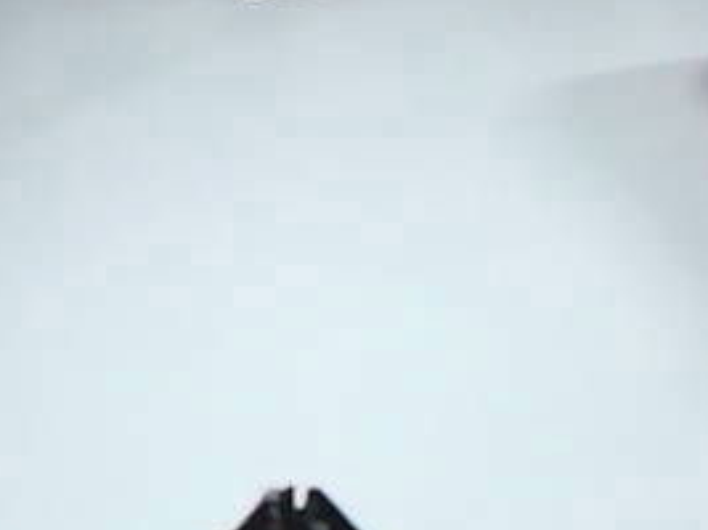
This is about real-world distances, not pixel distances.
The straight-line distance between the spot at (242, 480) and the spot at (515, 306) is 10 cm.
Measured in 3D, the distance from the spot at (149, 496) to the spot at (247, 290) is 9 cm.
The spot at (149, 496) has a depth from the camera of 28 cm.
